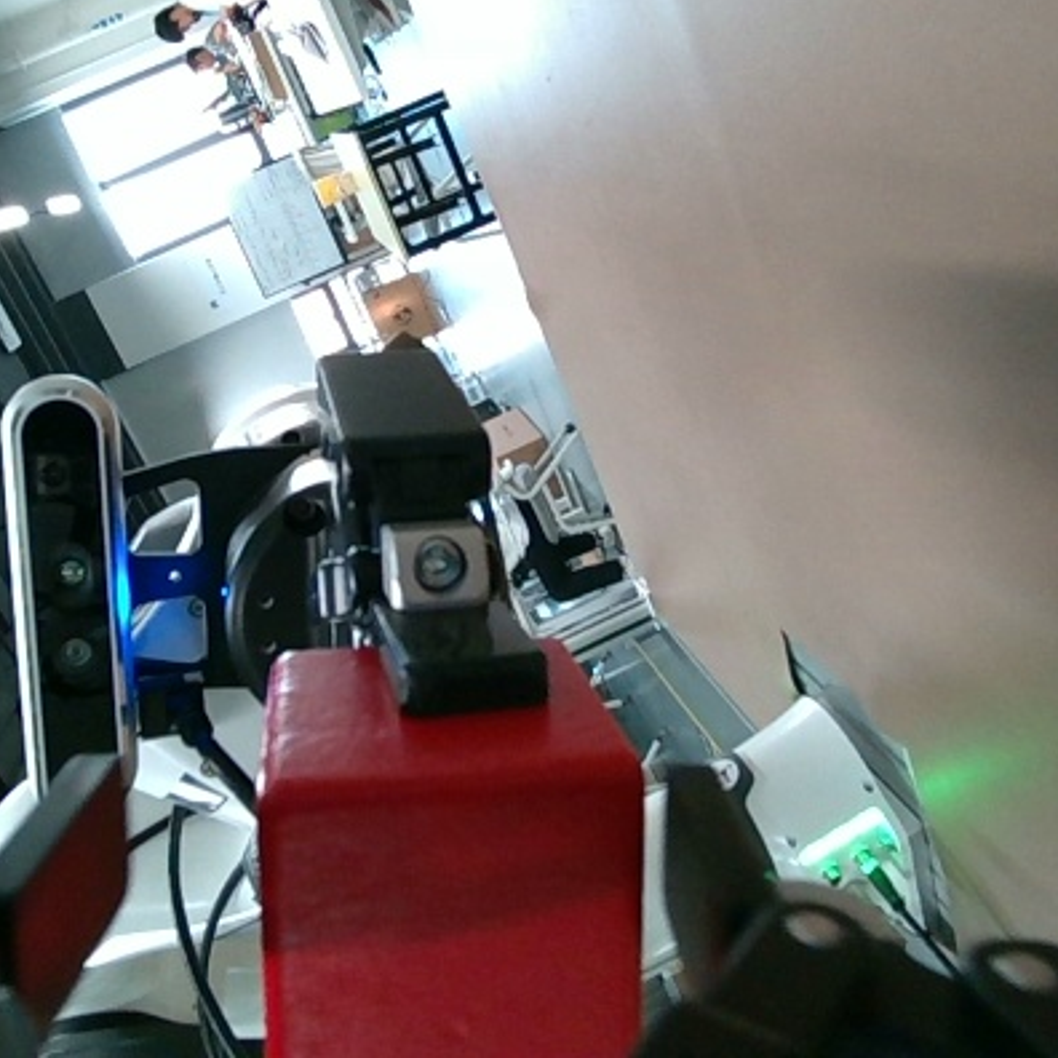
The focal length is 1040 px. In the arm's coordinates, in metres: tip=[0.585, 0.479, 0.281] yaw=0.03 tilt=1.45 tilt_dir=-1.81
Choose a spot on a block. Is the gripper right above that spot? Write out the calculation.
Block: pixel (447, 885)
Where the gripper would land: right of the image
Offset right in the image: about 0.010 m, after correcting for the viewing angle (in raw pixels, the point is left of the landing spot)
Offset up in the image: about 0.026 m
Image right, in the arm's axes = (cos(yaw), sin(yaw)) = (cos(0.03), sin(0.03)) = (1.000, 0.030)
Image up, in the arm's axes = (-sin(yaw), cos(yaw)) = (-0.030, 1.000)
Move = offset right * image right + offset up * image up = 0.010 * (1.000, 0.030) + 0.026 * (-0.030, 1.000) = (0.009, 0.026) m
New position = tip + move = (0.585, 0.479) + (0.009, 0.026) = (0.594, 0.505) m
Distance to move = sqrt(0.009^2 + 0.026^2) = 0.028 m
Lined up (within 0.02 m)? 0.028 >= 0.02, so no
